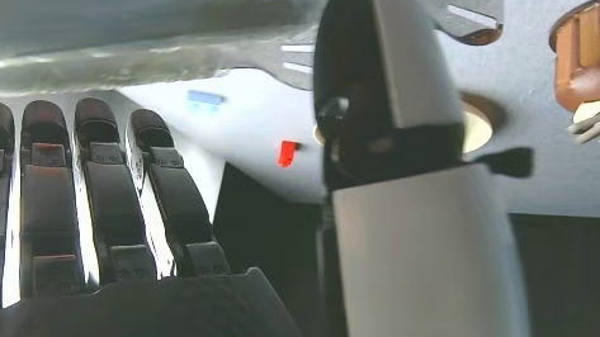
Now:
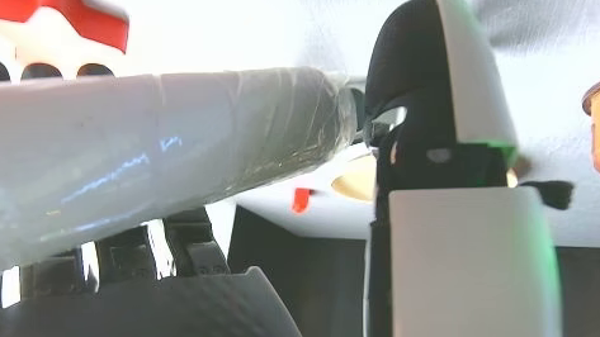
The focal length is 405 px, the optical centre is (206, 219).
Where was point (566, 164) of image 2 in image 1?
[539, 113]
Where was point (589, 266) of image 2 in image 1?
[566, 234]
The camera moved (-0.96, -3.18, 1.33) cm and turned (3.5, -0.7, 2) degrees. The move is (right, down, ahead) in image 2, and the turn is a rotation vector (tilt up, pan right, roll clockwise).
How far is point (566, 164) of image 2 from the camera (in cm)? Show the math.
In image 1: (539, 113)
Lens distortion: too large to triangulate
Depth by eye ~ 29.2 cm
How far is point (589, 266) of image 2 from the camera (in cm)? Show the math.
In image 1: (566, 234)
Lens distortion: too large to triangulate
Depth by eye ~ 60.5 cm
